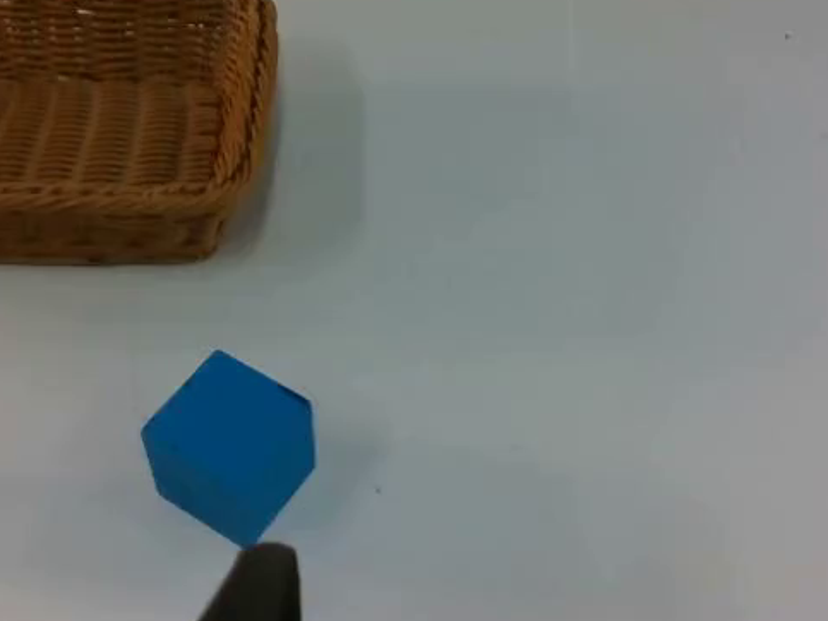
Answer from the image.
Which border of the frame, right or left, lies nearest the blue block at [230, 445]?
left
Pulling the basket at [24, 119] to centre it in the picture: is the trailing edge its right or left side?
left
